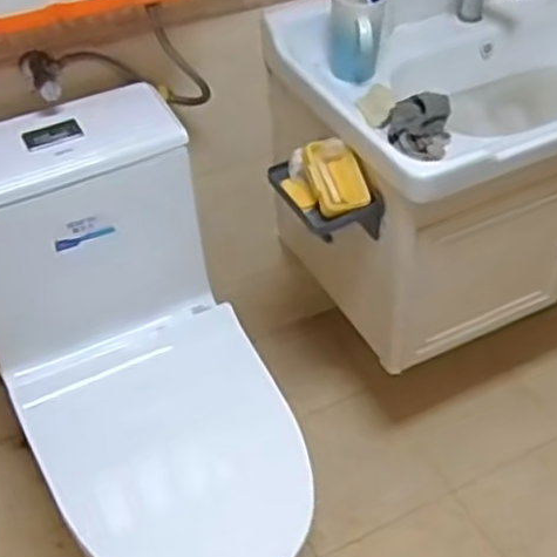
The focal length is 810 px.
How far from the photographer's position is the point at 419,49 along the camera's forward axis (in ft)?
4.872

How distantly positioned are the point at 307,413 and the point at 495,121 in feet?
2.163

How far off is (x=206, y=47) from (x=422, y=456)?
86.9 centimetres

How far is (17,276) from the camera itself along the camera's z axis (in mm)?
1214

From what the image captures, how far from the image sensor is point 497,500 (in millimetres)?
1538

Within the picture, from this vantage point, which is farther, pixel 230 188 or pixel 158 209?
pixel 230 188

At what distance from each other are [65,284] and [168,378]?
8.52 inches

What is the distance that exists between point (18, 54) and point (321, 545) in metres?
0.962

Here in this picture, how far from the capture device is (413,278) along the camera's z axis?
1.265 meters

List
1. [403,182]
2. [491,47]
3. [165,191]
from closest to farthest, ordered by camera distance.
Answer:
[403,182]
[165,191]
[491,47]

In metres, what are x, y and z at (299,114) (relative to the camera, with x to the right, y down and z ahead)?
(0.039, -0.292, 1.449)

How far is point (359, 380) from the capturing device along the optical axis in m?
1.696

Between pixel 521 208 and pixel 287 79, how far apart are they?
45.5 centimetres

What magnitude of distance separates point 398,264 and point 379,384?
0.501 metres

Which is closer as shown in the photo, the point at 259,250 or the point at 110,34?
the point at 110,34

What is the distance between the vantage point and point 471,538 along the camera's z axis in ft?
4.856

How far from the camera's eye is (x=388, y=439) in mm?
1597

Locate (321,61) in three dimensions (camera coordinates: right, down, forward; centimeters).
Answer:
(7.4, -36.4, 136.7)

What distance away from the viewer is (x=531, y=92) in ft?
4.593

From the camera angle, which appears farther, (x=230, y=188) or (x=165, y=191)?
(x=230, y=188)

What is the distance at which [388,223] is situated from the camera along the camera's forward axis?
4.045 ft

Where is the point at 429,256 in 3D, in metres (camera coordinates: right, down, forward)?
(0.235, -0.034, 1.249)

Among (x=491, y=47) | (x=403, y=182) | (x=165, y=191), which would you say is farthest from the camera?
(x=491, y=47)
